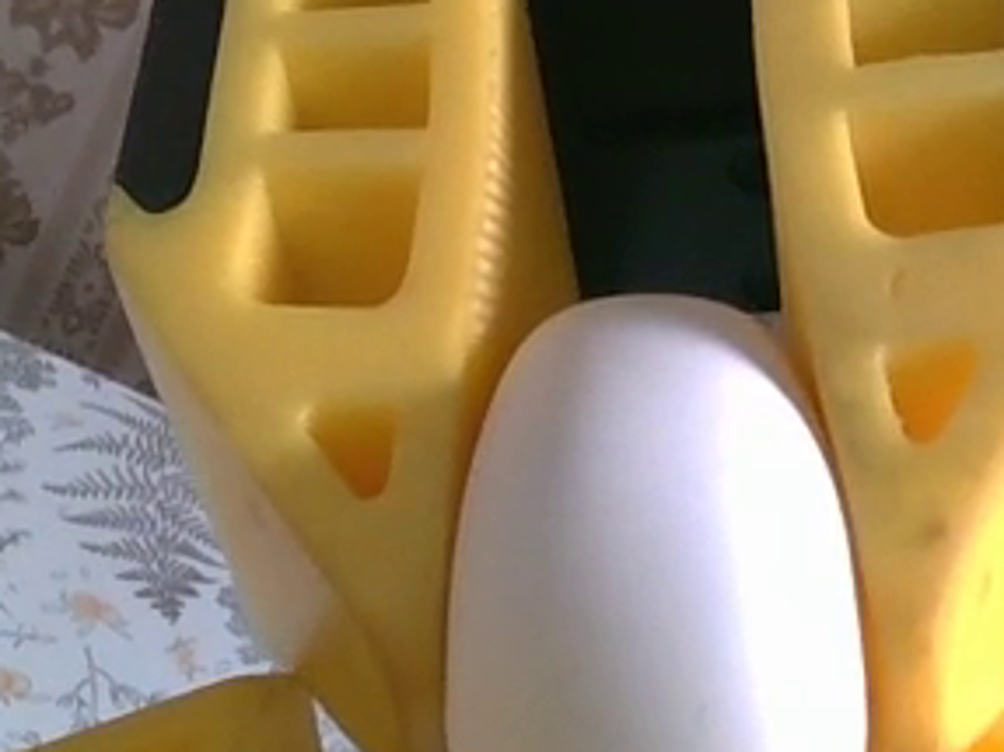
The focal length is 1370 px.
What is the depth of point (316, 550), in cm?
7.3
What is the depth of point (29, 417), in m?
0.64
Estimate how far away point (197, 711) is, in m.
0.08
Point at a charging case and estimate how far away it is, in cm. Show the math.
Position in the image: (652, 687)
Edges: (449, 682), (865, 682)
Size in pixels = 865 - 449 = 416 px
Actual size ≈ 2.0 cm
Depth = focal length × actual size / size in pixels = 1370 × 2.0 / 416 = 6.6 cm
